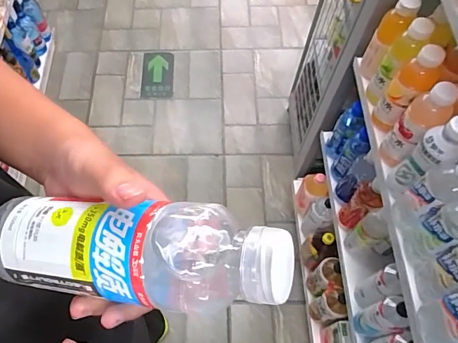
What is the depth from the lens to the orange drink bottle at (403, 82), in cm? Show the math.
Opposite edges: (443, 48), (372, 122)
Real span parallel to the image plane ≈ 20.0 cm
Span in the image = sqrt((443 - 372)^2 + (122 - 48)^2) = 103 px
Focal length ≈ 400 px
Distance from the camera = focal length * real span / span in the image = 400 * 20.0 / 103 = 77.7 cm
